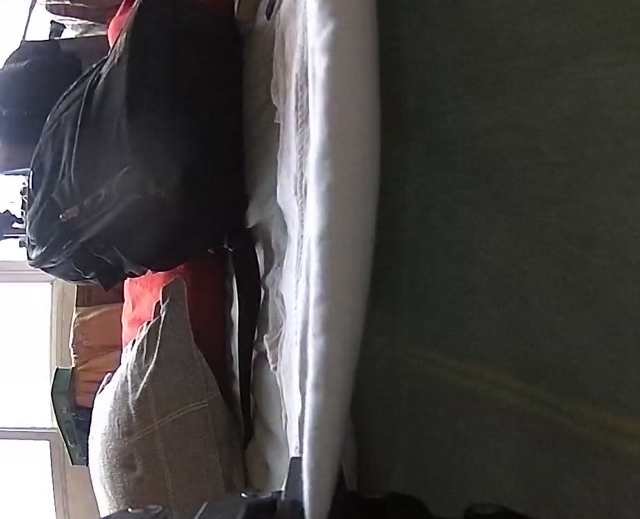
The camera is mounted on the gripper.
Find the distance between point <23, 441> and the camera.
approximately 206.3cm

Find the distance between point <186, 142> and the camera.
approximately 52.0cm

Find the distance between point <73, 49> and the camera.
approximately 166.7cm

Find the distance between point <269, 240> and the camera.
approximately 42.6cm

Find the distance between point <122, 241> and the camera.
approximately 54.2cm

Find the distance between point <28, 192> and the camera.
approximately 69.0cm

